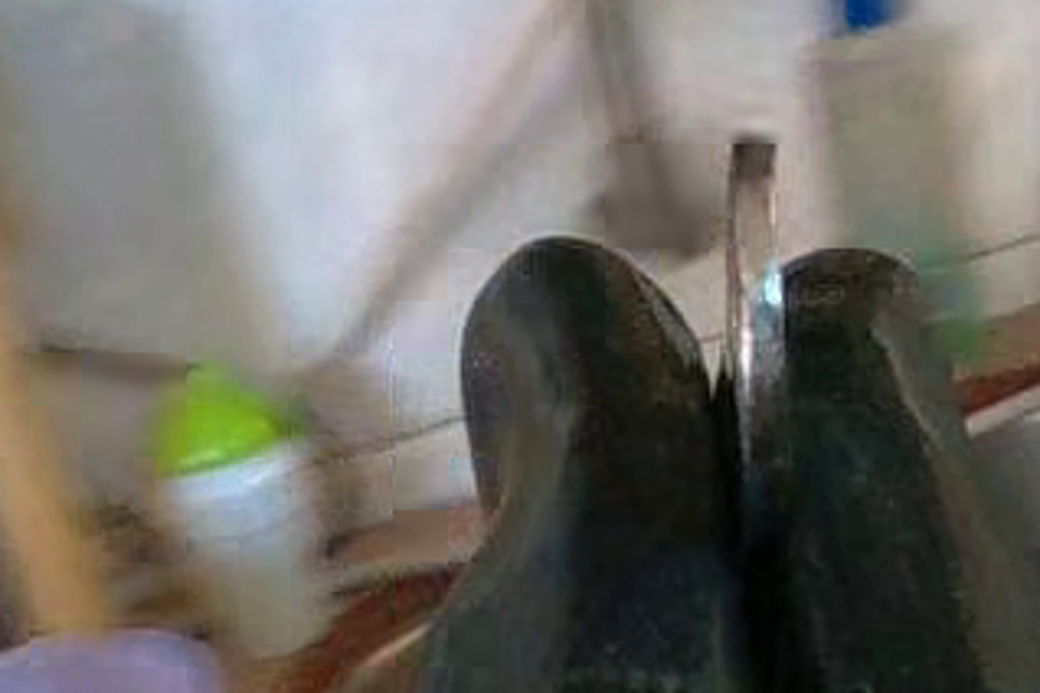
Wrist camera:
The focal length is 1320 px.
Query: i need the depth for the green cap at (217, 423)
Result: 48.1 cm.
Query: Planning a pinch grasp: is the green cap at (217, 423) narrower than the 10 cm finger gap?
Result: Yes.
